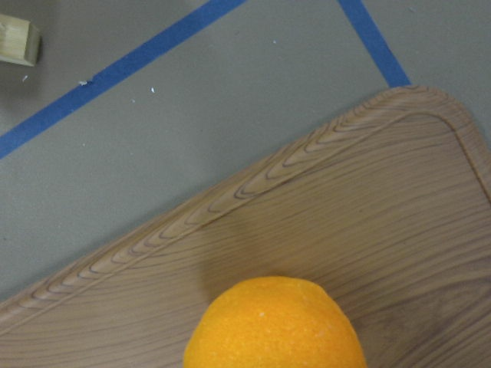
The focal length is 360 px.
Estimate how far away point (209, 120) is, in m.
0.183
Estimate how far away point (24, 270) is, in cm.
19.0
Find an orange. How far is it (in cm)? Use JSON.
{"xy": [275, 321], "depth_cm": 12.6}
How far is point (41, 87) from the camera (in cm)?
18.4
